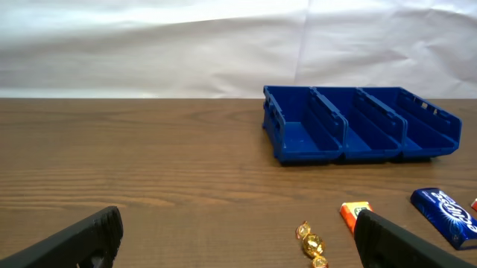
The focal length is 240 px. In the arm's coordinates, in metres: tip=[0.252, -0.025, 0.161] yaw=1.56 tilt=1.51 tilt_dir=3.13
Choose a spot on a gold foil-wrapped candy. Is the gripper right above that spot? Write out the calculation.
Gold foil-wrapped candy: pixel (311, 241)
Where the gripper would land: below the image
Gap right in the image ≈ 0.089 m
Gap up in the image ≈ 0.111 m
Image right, in the arm's axes = (cos(yaw), sin(yaw)) = (cos(1.56), sin(1.56)) = (0.011, 1.000)
Image up, in the arm's axes = (-sin(yaw), cos(yaw)) = (-1.000, 0.011)
Move = gap right × image right + gap up × image up = 0.089 × (0.011, 1.000) + 0.111 × (-1.000, 0.011) = (-0.110, 0.090) m
Target = tip + move = (0.252, -0.025) + (-0.110, 0.090) = (0.142, 0.065) m
Length of the move = √((-0.110)² + 0.090²) = 0.142 m
Lined up (within 0.02 m)? 0.142 ≥ 0.02, so no
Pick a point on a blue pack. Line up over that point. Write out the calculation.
Blue pack: pixel (449, 218)
Where the gripper would land: below the image
Gap right in the image ≈ 0.255 m
Gap up in the image ≈ 0.147 m
Image right, in the arm's axes = (cos(yaw), sin(yaw)) = (cos(1.56), sin(1.56)) = (0.011, 1.000)
Image up, in the arm's axes = (-sin(yaw), cos(yaw)) = (-1.000, 0.011)
Move = gap right × image right + gap up × image up = 0.255 × (0.011, 1.000) + 0.147 × (-1.000, 0.011) = (-0.144, 0.257) m
Target = tip + move = (0.252, -0.025) + (-0.144, 0.257) = (0.108, 0.232) m
Length of the move = √((-0.144)² + 0.257²) = 0.295 m
Already lined up (within 0.02 m)? 0.295 ≥ 0.02, so no
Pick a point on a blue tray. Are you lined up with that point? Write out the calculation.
Blue tray: pixel (329, 123)
Where the gripper would land: below the image
Gap right in the image ≈ 0.147 m
Gap up in the image ≈ 0.304 m
Image right, in the arm's axes = (cos(yaw), sin(yaw)) = (cos(1.56), sin(1.56)) = (0.011, 1.000)
Image up, in the arm's axes = (-sin(yaw), cos(yaw)) = (-1.000, 0.011)
Move = gap right × image right + gap up × image up = 0.147 × (0.011, 1.000) + 0.304 × (-1.000, 0.011) = (-0.302, 0.150) m
Target = tip + move = (0.252, -0.025) + (-0.302, 0.150) = (-0.050, 0.125) m
Length of the move = √((-0.302)² + 0.150²) = 0.337 m
Lined up (within 0.02 m)? 0.337 ≥ 0.02, so no
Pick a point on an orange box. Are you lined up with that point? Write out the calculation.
Orange box: pixel (352, 208)
Where the gripper would land: below the image
Gap right in the image ≈ 0.147 m
Gap up in the image ≈ 0.160 m
Image right, in the arm's axes = (cos(yaw), sin(yaw)) = (cos(1.56), sin(1.56)) = (0.011, 1.000)
Image up, in the arm's axes = (-sin(yaw), cos(yaw)) = (-1.000, 0.011)
Move = gap right × image right + gap up × image up = 0.147 × (0.011, 1.000) + 0.160 × (-1.000, 0.011) = (-0.158, 0.149) m
Target = tip + move = (0.252, -0.025) + (-0.158, 0.149) = (0.094, 0.124) m
Length of the move = √((-0.158)² + 0.149²) = 0.217 m
Lined up (within 0.02 m)? 0.217 ≥ 0.02, so no
